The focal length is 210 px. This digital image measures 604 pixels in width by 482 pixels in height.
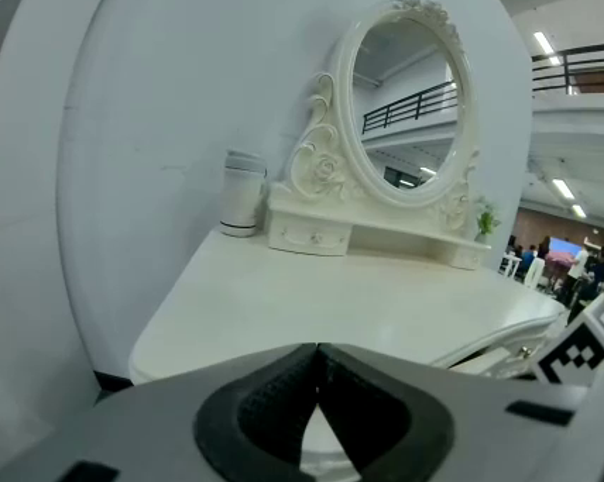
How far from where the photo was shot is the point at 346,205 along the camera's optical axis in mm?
550

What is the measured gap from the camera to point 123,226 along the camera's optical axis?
47.6 centimetres

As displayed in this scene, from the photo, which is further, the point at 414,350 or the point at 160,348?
the point at 414,350

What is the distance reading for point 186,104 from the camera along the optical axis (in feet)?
1.428

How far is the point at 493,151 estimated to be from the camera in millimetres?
643

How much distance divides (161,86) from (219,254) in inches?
18.11

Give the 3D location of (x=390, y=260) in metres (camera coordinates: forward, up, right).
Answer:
(0.521, -0.050, 0.228)

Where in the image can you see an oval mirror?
[402,109]

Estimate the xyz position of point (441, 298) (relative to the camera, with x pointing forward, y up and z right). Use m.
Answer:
(0.339, -0.107, 0.254)

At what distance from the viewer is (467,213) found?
657mm

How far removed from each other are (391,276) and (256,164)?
366mm

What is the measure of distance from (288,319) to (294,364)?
0.143 m

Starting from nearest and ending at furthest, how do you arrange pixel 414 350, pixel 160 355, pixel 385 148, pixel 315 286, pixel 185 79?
pixel 160 355, pixel 414 350, pixel 315 286, pixel 185 79, pixel 385 148

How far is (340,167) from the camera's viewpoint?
51.6cm

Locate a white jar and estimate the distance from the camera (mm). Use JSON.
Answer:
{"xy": [242, 192], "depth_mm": 435}

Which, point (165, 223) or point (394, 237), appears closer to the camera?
point (165, 223)

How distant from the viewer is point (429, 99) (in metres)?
0.556

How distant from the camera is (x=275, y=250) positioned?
431 millimetres

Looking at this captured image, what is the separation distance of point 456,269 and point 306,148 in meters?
0.557
